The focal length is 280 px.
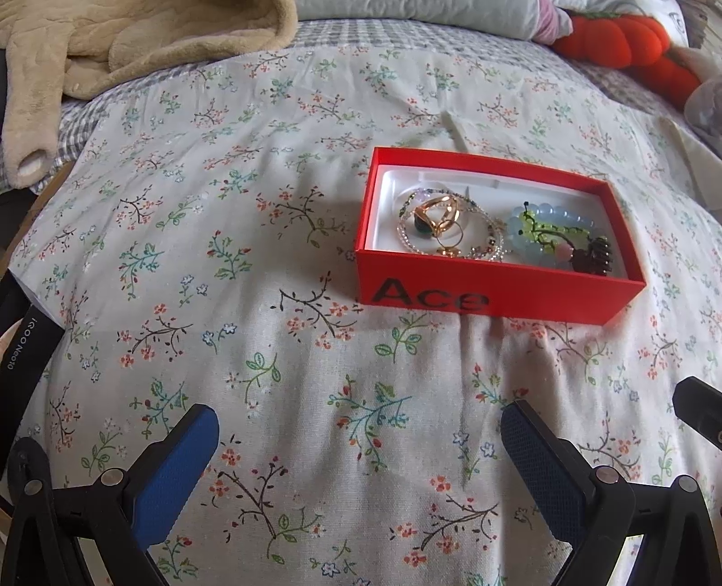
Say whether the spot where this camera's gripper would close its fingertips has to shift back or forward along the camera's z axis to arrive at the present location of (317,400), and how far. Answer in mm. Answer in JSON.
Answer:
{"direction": "forward", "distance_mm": 52}

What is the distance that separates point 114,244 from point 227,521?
0.822 feet

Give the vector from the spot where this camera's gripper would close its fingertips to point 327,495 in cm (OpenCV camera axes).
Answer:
(-1.8, 6.7, 2.4)

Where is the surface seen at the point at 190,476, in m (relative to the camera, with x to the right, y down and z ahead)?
(-0.052, 0.052, 0.080)

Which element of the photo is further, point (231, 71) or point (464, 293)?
point (231, 71)

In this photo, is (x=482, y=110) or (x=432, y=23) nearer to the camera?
(x=482, y=110)

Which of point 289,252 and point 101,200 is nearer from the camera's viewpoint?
point 289,252

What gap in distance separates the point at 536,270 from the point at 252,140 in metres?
0.308

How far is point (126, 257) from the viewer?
23.0 centimetres

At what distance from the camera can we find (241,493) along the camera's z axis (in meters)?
0.153

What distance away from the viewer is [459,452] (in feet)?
0.551

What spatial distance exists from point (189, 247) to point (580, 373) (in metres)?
0.296

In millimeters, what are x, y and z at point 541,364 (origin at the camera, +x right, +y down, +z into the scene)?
(111, 38, 183)

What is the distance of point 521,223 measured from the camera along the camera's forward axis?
18.0cm

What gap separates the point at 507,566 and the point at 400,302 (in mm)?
174

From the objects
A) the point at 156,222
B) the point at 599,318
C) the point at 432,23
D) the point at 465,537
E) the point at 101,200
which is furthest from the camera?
the point at 432,23

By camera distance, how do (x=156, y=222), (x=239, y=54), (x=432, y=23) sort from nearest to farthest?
(x=156, y=222) → (x=239, y=54) → (x=432, y=23)

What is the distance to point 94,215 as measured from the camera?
0.263m

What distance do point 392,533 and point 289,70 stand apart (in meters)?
0.493

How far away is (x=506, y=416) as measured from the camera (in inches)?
4.10

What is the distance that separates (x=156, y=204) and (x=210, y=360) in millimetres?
178

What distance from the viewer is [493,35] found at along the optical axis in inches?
19.88

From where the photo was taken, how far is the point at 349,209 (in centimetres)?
25.3

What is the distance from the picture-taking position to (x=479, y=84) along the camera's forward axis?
34.7 cm

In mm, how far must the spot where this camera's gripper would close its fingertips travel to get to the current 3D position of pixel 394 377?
62

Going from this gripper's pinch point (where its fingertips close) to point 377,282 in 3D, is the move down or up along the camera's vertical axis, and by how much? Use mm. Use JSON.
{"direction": "up", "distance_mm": 47}

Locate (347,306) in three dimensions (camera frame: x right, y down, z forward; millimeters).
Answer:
(-9, 2, 215)
